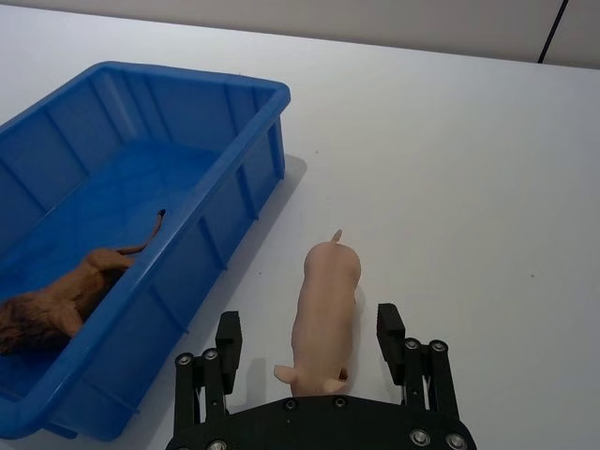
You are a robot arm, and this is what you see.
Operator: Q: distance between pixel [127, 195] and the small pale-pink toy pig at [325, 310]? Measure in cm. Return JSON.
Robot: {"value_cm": 21}
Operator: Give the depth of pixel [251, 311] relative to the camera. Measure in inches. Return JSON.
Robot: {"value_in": 9}
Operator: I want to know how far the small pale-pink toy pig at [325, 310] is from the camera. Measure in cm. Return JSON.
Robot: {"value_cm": 17}
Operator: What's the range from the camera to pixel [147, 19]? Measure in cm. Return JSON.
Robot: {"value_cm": 57}
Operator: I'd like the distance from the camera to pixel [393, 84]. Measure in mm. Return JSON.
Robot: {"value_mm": 390}
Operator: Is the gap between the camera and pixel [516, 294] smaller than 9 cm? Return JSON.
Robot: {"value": false}
